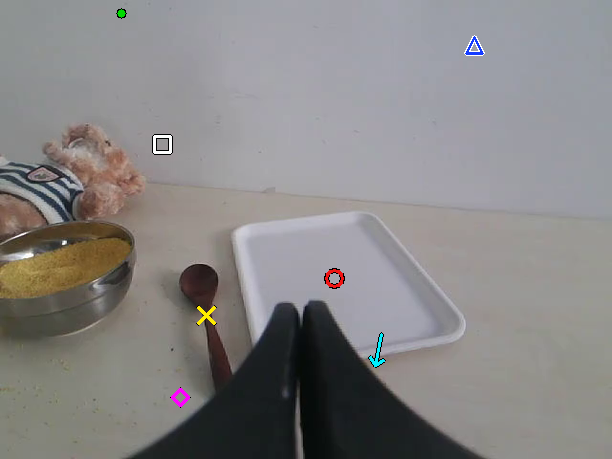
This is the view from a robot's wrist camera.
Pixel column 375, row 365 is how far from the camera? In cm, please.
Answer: I'd estimate 40.7 centimetres.
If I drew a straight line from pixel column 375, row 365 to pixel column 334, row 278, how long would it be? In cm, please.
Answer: Straight line: 13.5 centimetres.
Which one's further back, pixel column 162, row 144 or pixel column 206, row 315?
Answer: Looks like pixel column 162, row 144.
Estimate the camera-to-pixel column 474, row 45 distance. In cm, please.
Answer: It's roughly 57.8 centimetres from the lens.
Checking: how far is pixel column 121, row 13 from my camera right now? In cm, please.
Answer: About 65.9 centimetres.
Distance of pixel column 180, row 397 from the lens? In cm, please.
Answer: Somewhere near 37.8 centimetres.
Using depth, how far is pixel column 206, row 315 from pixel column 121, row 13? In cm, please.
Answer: About 45.2 centimetres.
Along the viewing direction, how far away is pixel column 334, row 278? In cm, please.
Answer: It's roughly 52.6 centimetres from the lens.
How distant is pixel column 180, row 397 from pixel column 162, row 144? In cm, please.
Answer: Best guess: 46.2 centimetres.
